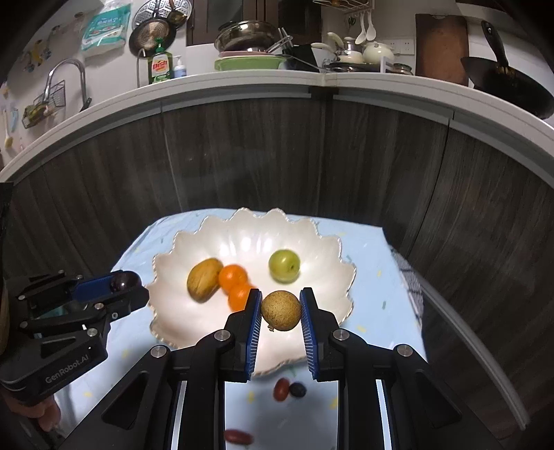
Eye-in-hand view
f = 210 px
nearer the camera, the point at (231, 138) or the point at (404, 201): The point at (404, 201).
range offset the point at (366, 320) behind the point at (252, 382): 6.2 cm.
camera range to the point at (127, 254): 37.2 cm.
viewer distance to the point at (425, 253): 36.7 cm.
